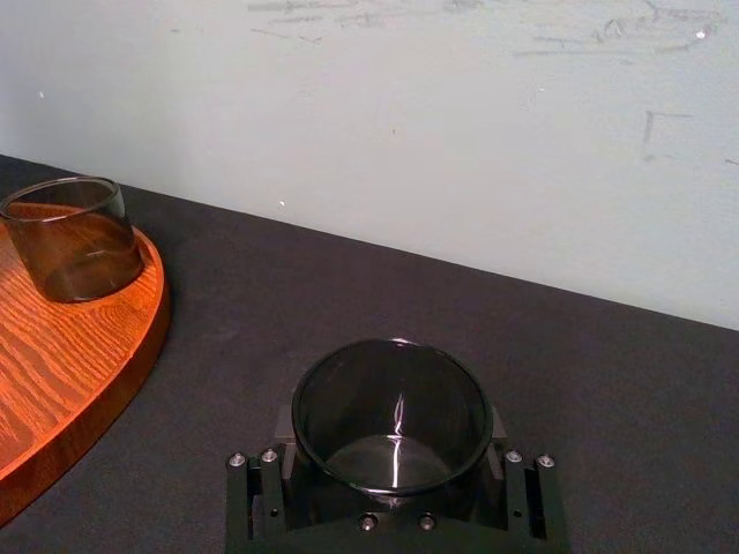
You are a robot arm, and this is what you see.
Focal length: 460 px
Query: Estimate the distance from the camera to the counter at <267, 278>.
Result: It's 33.1cm away.
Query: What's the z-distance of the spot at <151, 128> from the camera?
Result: It's roughly 42.4cm from the lens.
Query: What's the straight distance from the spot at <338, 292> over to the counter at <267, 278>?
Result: Around 5.6cm, point to point.
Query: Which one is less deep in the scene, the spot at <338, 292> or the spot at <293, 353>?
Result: That's the spot at <293, 353>.
